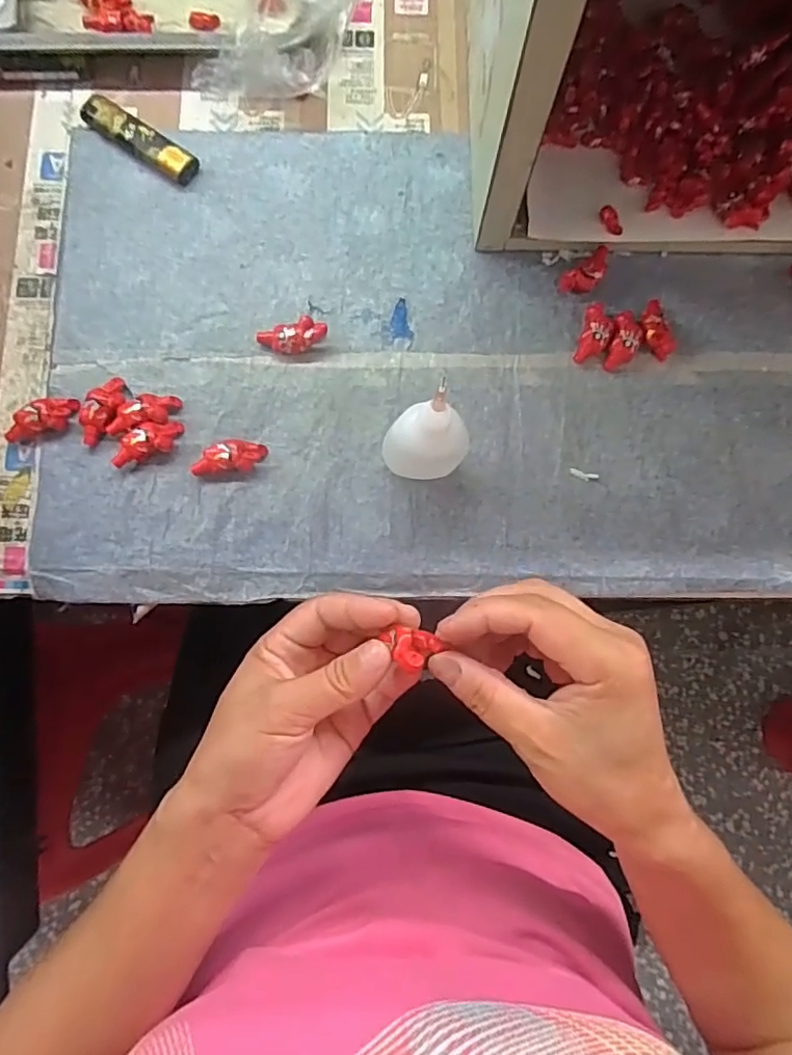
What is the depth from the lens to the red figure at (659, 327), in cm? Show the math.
Edges: (647, 302), (669, 357)
Real size across the view ≈ 3.6 cm
Size in the image = √((669 − 647)² + (357 − 302)²) = 59 px
Focal length ≈ 600 px
Depth = focal length × real size / size in the image = 600 × 3.6 / 59 = 36.6 cm
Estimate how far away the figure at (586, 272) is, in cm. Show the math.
Edges: (558, 290), (608, 252)
Real size across the view ≈ 4.0 cm
Size in the image = √((608 − 558)² + (290 − 252)²) = 63 px
Depth = focal length × real size / size in the image = 600 × 4.0 / 63 = 38.1 cm
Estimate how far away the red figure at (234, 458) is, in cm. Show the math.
Edges: (193, 464), (267, 455)
Real size across the view ≈ 4.3 cm
Size in the image = √((267 − 193)² + (464 − 455)²) = 75 px
Depth = focal length × real size / size in the image = 600 × 4.3 / 75 = 34.4 cm
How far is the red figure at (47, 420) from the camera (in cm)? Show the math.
Edges: (7, 429), (80, 407)
Real size across the view ≈ 4.4 cm
Size in the image = √((80 − 7)² + (429 − 407)²) = 76 px
Depth = focal length × real size / size in the image = 600 × 4.4 / 76 = 34.7 cm
